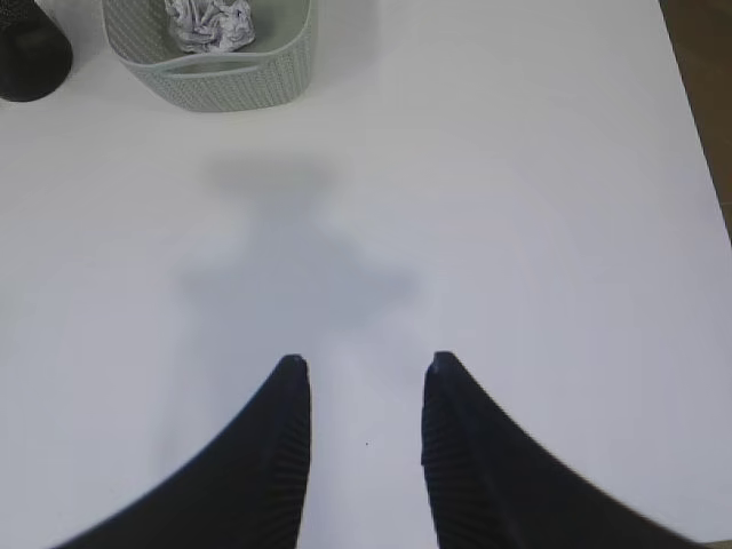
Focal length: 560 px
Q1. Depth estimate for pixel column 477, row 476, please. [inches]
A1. 2.9

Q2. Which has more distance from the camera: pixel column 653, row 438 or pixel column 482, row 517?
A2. pixel column 653, row 438

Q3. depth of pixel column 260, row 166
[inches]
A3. 18.4

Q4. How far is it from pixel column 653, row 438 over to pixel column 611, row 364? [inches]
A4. 2.2

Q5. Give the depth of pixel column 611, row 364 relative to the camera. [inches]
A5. 16.2

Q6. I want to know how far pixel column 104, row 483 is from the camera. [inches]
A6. 16.0

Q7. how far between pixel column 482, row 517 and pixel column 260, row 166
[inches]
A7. 16.7

